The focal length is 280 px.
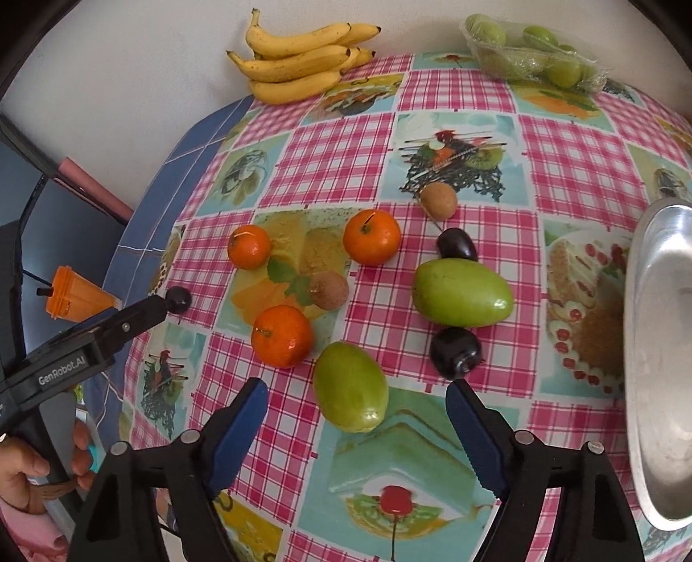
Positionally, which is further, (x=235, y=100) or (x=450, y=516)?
(x=235, y=100)

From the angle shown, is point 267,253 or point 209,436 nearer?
point 209,436

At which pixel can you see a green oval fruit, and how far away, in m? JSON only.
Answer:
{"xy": [352, 387], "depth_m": 0.127}

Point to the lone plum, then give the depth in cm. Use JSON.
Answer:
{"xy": [180, 298], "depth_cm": 23.9}

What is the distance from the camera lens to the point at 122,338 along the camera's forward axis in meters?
0.12

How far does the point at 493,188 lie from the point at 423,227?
0.06 m

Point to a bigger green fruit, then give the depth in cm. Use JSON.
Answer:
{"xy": [463, 293], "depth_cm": 12.5}

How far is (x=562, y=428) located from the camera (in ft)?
0.33

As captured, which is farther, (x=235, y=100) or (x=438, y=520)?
(x=235, y=100)

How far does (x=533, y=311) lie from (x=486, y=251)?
0.161 ft

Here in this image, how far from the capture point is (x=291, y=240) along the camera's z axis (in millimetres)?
226

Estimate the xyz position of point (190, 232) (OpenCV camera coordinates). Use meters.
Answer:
(-0.198, -0.065, 0.305)

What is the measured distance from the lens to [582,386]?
104 mm

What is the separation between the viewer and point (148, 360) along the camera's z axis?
249 millimetres

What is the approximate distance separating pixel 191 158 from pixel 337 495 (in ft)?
1.85

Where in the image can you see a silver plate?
[661, 349]

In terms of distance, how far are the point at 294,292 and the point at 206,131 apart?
508mm

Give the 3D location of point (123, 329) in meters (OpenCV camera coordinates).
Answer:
(-0.128, 0.024, 0.117)

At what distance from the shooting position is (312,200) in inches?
9.27

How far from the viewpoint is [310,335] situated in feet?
0.54

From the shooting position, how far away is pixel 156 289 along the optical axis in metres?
0.30
